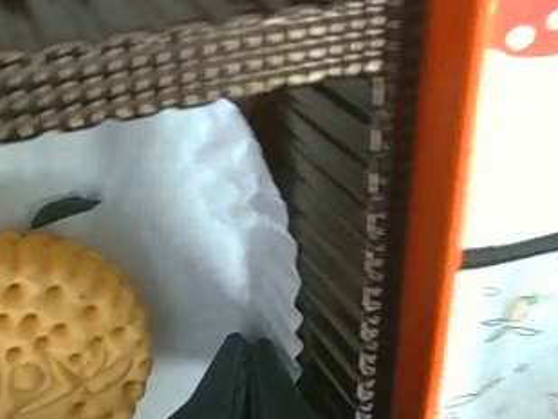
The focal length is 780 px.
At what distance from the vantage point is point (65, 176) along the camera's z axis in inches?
5.06

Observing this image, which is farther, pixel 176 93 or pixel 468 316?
pixel 468 316

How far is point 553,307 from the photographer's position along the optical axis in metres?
0.205

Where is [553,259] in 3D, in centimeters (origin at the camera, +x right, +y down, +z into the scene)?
(6.8, 1.3, 19.4)

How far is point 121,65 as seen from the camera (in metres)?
0.094

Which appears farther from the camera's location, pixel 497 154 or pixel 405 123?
pixel 497 154

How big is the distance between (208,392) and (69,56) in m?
0.052

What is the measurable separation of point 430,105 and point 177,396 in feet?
0.259

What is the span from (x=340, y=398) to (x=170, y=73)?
6.4 cm

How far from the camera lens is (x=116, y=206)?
133 millimetres

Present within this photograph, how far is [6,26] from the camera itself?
9.5cm

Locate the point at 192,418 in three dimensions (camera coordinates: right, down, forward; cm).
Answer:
(-1.2, 2.8, 10.2)

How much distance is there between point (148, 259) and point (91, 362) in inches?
0.81

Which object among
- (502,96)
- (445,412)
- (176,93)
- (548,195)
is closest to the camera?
(176,93)

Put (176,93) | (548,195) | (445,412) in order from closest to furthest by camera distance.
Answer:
(176,93) < (548,195) < (445,412)

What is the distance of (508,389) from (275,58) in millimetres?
149

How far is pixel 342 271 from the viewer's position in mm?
123

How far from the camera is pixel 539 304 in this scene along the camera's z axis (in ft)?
0.662

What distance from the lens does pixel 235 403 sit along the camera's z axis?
10.8 cm

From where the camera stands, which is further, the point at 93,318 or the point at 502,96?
the point at 502,96

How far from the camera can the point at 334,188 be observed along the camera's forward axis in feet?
0.391

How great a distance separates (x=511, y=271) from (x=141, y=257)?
9.7 centimetres

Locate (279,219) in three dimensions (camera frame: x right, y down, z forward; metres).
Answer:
(0.000, 0.002, 0.135)
